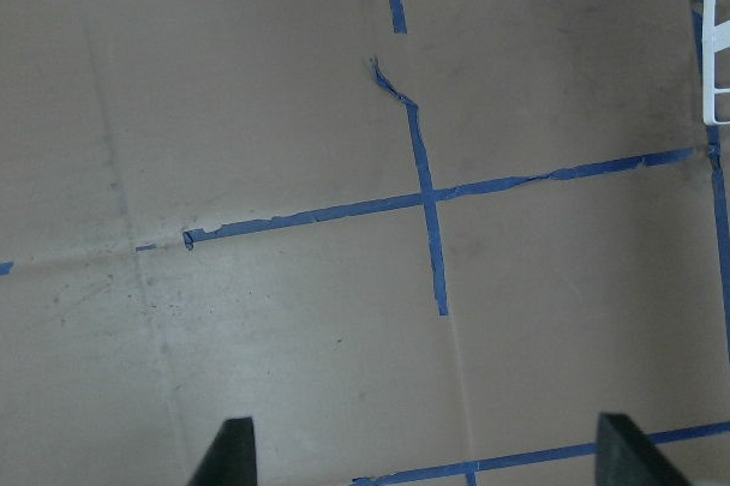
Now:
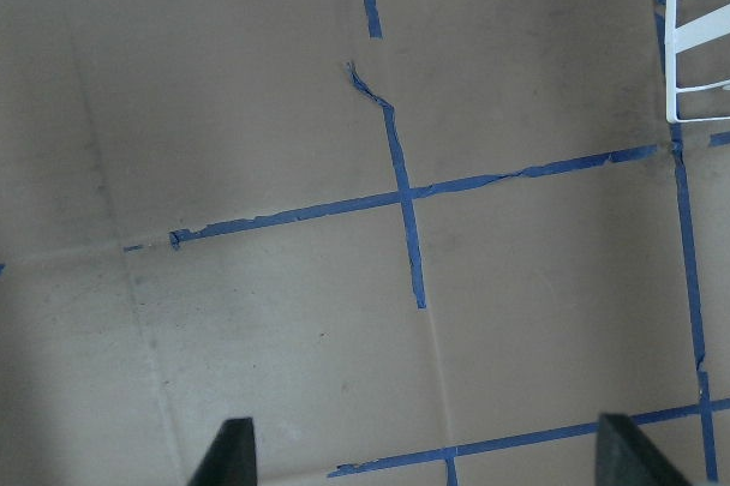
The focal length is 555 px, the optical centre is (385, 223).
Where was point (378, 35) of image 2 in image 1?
[403, 30]
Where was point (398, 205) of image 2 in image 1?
[420, 207]
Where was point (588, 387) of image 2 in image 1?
[618, 400]
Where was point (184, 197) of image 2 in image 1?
[199, 196]
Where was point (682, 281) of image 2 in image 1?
[718, 291]
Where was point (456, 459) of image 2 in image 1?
[478, 474]
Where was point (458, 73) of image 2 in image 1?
[485, 71]
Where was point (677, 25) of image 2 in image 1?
[716, 23]
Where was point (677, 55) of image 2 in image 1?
[716, 54]
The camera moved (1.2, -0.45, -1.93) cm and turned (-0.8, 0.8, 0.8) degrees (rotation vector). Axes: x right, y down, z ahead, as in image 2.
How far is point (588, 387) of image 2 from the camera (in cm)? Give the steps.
Same point in image 1: (618, 400)
Lens distortion: small
With the camera's turn undone = (618, 400) rotated by (0.8, -0.8, -0.8) degrees = (610, 387)
Parallax in x = 610 - 588 = 22 px
Pixels from centre = 610 - 385 = 225 px
Depth = (focal length * move right - pixels from centre * move ahead) / parallax = (555 * 1.2 - 225 * (-1.93)) / 22 = (666 - (-434.25)) / 22 = 1100.25 / 22 = 50.0 cm
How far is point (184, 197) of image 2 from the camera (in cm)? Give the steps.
Same point in image 1: (199, 196)
Lens distortion: small
With the camera's turn undone = (199, 196) rotated by (0.8, -0.8, -0.8) degrees = (190, 191)
Parallax in x = 190 - 184 = 6 px, too small to triangulate
Estimated depth ~ 48.2 cm
